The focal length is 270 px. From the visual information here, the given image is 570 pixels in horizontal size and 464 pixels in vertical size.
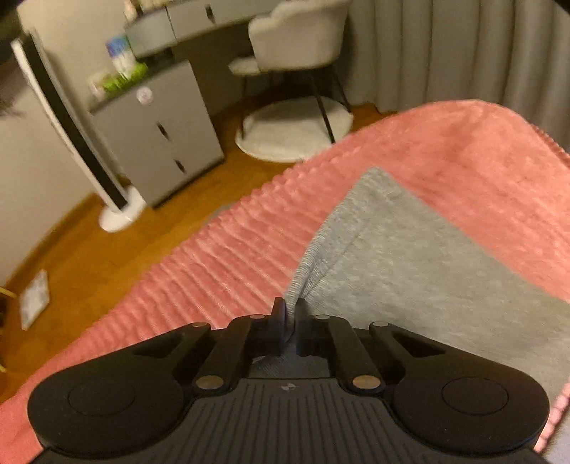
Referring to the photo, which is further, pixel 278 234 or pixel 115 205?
pixel 115 205

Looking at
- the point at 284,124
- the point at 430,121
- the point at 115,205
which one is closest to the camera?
the point at 430,121

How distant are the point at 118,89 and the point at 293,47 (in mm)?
684

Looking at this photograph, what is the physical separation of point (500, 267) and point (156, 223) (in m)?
1.184

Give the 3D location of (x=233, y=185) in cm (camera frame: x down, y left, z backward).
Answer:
(-25.2, 23.9, -113.2)

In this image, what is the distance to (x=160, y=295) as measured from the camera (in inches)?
8.11

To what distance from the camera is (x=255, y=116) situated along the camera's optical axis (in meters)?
1.483

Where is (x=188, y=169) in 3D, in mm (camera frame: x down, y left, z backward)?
(-320, 433, -1071)

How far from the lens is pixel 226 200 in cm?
108.4

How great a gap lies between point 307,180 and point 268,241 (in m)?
0.081

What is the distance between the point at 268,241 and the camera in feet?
0.712

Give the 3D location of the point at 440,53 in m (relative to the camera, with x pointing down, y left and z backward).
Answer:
(-0.778, -0.620, -0.753)

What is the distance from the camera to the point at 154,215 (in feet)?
3.630

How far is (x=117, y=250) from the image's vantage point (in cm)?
102.3

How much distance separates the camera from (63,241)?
115.5cm

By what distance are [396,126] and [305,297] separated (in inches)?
9.87

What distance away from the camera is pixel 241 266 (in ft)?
0.674

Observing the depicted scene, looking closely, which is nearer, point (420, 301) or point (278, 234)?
point (420, 301)

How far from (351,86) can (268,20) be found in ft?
2.268

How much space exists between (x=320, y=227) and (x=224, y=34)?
1.118 meters

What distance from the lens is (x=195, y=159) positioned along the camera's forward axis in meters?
1.065

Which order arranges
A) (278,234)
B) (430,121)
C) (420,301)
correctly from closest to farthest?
(420,301), (278,234), (430,121)

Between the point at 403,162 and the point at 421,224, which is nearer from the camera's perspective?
the point at 421,224
